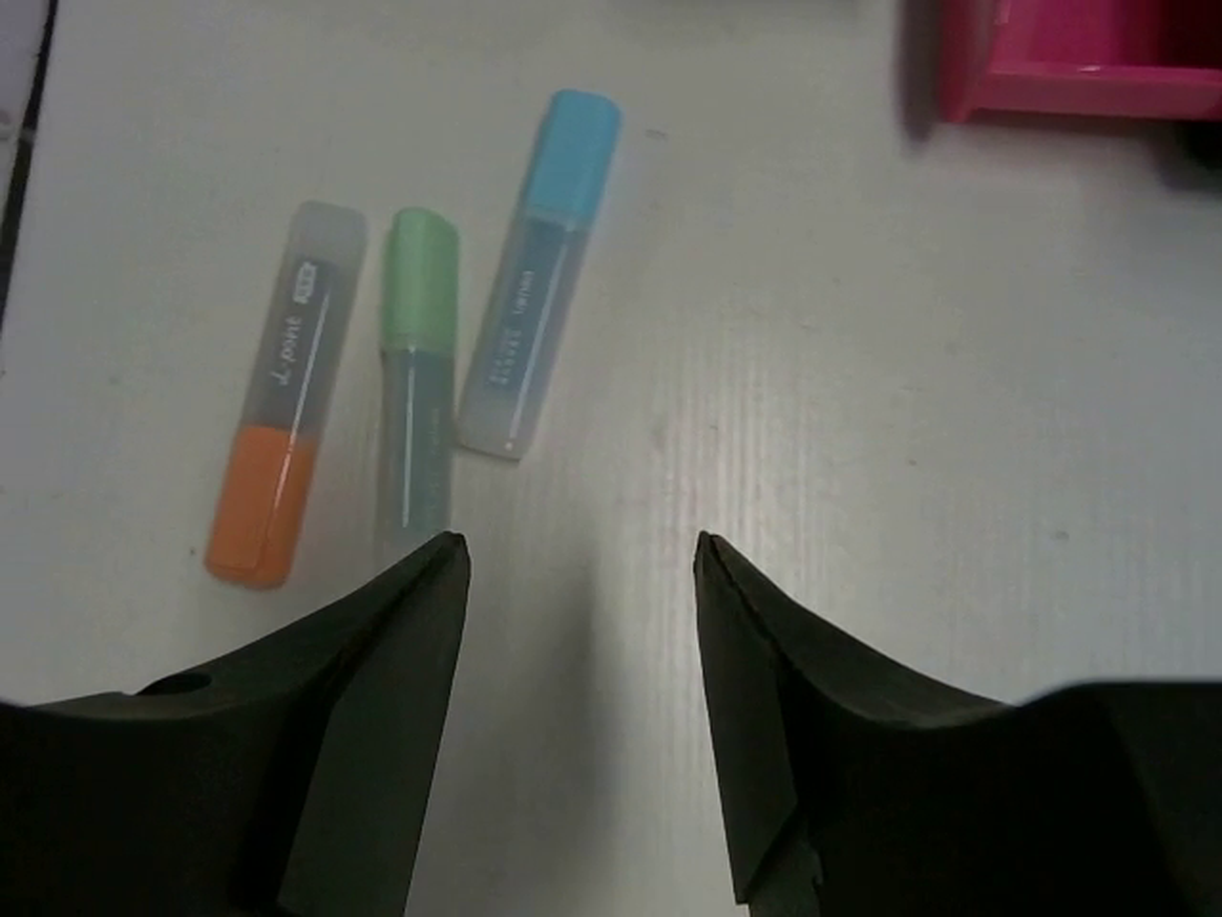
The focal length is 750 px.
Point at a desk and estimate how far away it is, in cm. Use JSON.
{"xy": [955, 478], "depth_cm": 24.2}
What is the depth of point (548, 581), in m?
0.230
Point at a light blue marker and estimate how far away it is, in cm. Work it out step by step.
Pixel: (537, 277)
Edge pixels: (486, 453), (590, 94)
Apparent size = sqrt((590 - 486)^2 + (453 - 94)^2) = 374 px
True size: about 11.9 cm
Distance = focal length * true size / apparent size = 750 * 11.9 / 374 = 23.9 cm
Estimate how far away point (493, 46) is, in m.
0.254
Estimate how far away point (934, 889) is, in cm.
5.0
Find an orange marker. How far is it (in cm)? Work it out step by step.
Pixel: (287, 423)
Edge pixels: (242, 586), (331, 204)
Apparent size = sqrt((331 - 242)^2 + (586 - 204)^2) = 392 px
True size: about 12.1 cm
Distance = focal length * true size / apparent size = 750 * 12.1 / 392 = 23.2 cm
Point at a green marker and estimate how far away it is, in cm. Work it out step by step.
Pixel: (411, 373)
Edge pixels: (382, 386), (453, 388)
Apparent size = sqrt((453 - 382)^2 + (388 - 386)^2) = 71 px
True size: about 2.1 cm
Distance = focal length * true size / apparent size = 750 * 2.1 / 71 = 22.2 cm
